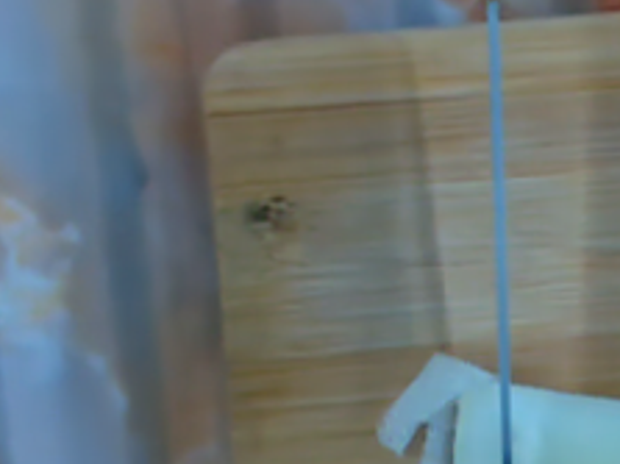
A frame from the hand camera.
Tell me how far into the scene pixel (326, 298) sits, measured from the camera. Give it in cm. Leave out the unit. 31.1
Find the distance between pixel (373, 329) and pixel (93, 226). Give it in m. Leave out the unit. 0.080
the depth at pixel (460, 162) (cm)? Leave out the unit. 30.5
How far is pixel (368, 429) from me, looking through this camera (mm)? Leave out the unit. 310
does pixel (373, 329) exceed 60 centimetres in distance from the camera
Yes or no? no
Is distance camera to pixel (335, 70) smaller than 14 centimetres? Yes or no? no
